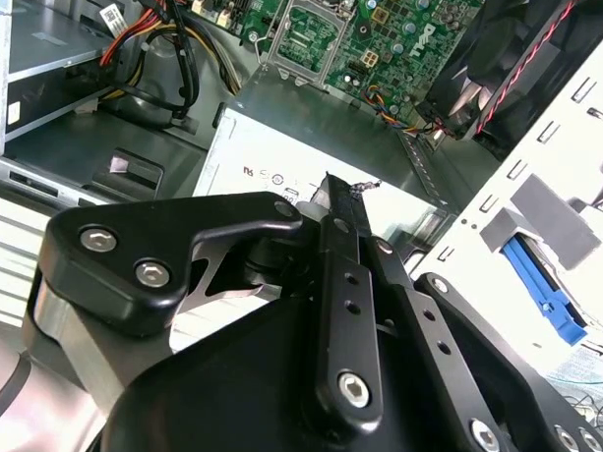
what's the real distance the surface at x=520, y=362 to the surface at x=522, y=328
Report lengths in millimeters.
Answer: 465 mm
Tell me how far into the scene the surface at x=520, y=362 sits, measured from the camera. Report lengths in millimeters.
Answer: 95 mm
What is the depth value of the surface at x=17, y=131 (millimeters)?
Answer: 230 mm
If you measured straight from the surface at x=17, y=131 to the surface at x=325, y=87 with a ruler, what would you get (millimeters)?
Answer: 222 mm
Determine the distance from the surface at x=598, y=16 to the surface at x=236, y=135. Report lengths in millimeters.
Answer: 175 mm
